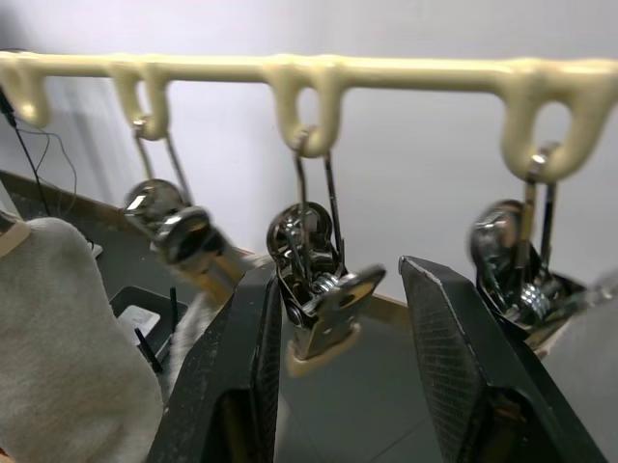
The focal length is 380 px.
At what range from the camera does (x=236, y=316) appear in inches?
2.93

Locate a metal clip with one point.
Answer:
[317, 290]

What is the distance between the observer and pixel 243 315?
0.075 metres

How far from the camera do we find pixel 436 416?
78 millimetres

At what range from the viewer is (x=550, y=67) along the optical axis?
0.082 metres

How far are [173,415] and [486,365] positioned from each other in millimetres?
51

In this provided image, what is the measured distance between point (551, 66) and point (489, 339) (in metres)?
0.061

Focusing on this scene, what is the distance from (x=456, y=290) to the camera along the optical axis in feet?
0.253

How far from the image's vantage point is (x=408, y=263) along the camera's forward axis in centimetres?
9.7

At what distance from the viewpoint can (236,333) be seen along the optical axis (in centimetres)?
7.1

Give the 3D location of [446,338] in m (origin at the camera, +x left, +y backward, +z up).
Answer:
(-0.027, -0.074, -0.021)

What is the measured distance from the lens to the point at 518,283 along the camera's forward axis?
94mm

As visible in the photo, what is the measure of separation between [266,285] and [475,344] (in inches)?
1.70

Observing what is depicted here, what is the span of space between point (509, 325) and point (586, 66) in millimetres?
58

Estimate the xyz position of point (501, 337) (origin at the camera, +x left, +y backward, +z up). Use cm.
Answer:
(-3.4, -6.7, -1.9)
